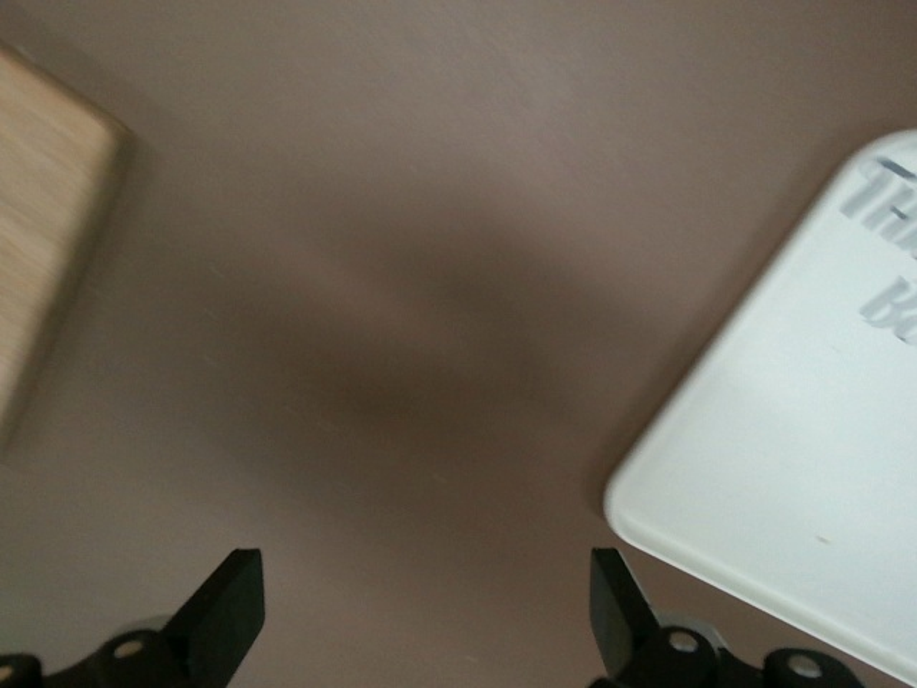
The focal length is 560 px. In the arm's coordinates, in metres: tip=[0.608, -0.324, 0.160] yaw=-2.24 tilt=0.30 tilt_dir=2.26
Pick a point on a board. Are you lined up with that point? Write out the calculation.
Board: pixel (45, 215)
Where the gripper would land: (462, 350)
Offset right in the image ≈ -0.220 m
Offset up in the image ≈ 0.081 m
Image right, in the arm's axes = (cos(yaw), sin(yaw)) = (cos(-2.24), sin(-2.24)) = (-0.620, -0.784)
Image up, in the arm's axes = (-sin(yaw), cos(yaw)) = (0.784, -0.620)
Move = offset right · image right + offset up · image up = -0.220 · (-0.620, -0.784) + 0.081 · (0.784, -0.620) = (0.200, 0.122) m
Target = tip + move = (0.608, -0.324) + (0.200, 0.122) = (0.808, -0.202) m
Length of the move = √(0.200² + 0.122²) = 0.234 m
Lined up (within 0.02 m)? 0.234 ≥ 0.02, so no
